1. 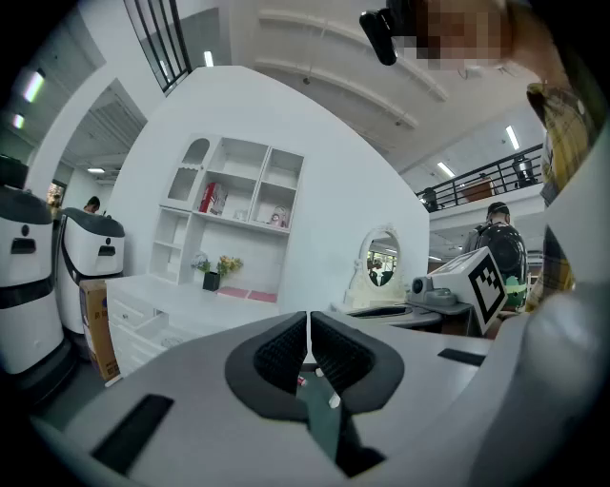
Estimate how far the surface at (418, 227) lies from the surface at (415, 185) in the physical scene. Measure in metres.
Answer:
4.11 m.
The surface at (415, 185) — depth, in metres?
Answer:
4.34 m.
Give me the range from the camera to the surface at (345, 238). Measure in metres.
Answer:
1.34 m.
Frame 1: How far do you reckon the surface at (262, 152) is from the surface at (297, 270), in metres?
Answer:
1.04 m.
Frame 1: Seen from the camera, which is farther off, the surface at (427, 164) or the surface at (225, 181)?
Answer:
The surface at (427, 164).
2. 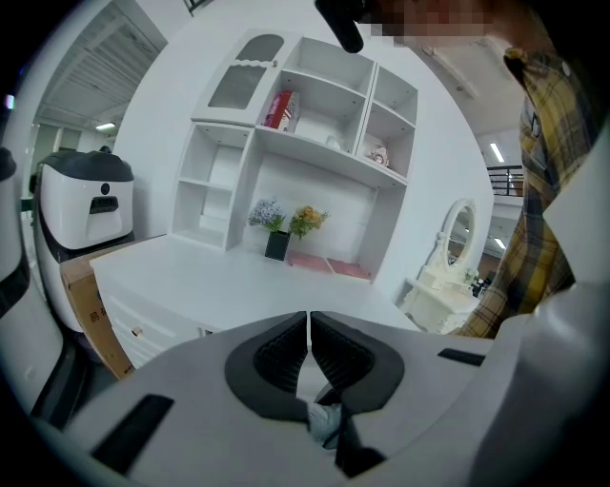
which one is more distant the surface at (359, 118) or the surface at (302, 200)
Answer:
The surface at (302, 200).
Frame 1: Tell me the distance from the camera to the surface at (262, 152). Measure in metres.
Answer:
1.06 m.
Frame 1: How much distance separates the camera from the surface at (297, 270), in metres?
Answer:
1.20 m.
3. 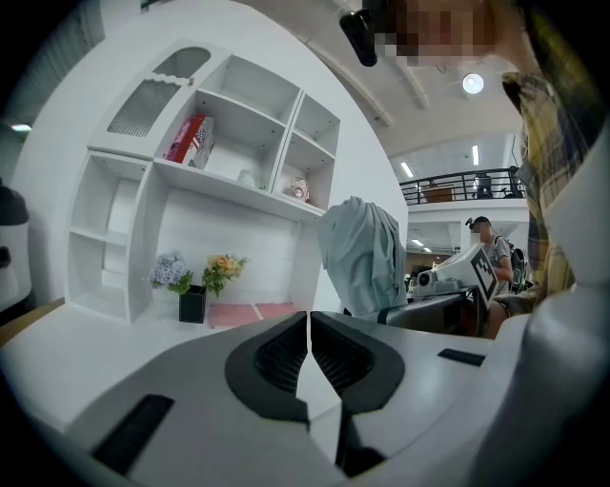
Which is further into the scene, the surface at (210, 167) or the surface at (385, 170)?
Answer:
The surface at (385, 170).
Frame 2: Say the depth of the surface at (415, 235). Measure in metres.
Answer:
0.90 m.
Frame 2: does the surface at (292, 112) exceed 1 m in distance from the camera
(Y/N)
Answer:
N.
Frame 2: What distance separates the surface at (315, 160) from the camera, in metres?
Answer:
0.65 m.
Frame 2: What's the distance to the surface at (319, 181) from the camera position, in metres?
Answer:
0.75 m.
